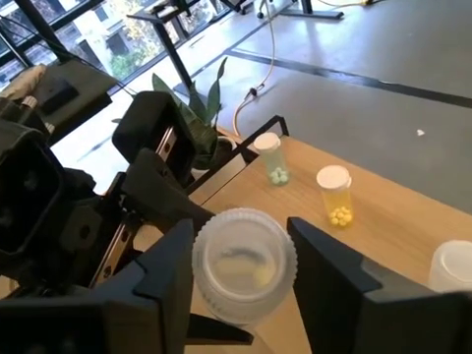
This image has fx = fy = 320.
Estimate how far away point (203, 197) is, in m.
0.397
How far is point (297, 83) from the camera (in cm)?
228.4
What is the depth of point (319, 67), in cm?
230.5
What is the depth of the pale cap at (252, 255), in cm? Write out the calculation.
Real size: about 3.0 cm
Opposite edges: (203, 296), (283, 230)
Size in pixels = sqrt((283 - 203)^2 + (296 - 230)^2) = 104 px
Distance from the camera = focal length * real size / size in pixels = 320 * 3.0 / 104 = 9.2 cm
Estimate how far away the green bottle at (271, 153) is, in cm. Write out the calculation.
Real size: about 6.5 cm
Opposite edges: (262, 133), (286, 183)
Size in pixels = sqrt((286 - 262)^2 + (183 - 133)^2) = 55 px
Distance from the camera = focal length * real size / size in pixels = 320 * 6.5 / 55 = 37.8 cm
